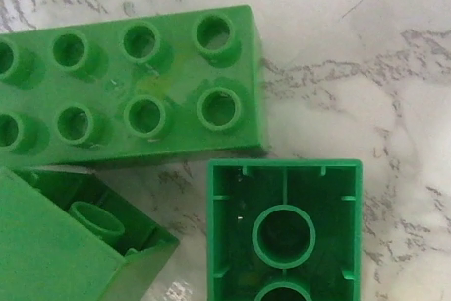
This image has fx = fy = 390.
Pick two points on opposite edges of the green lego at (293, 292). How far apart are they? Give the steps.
Actual size ≈ 3.0 cm
Opposite edges: (208, 292), (359, 292)
Size in pixels = 359 − 208 = 151 px
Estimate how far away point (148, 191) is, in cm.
10.5
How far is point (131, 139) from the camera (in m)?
0.084
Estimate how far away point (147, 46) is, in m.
0.086
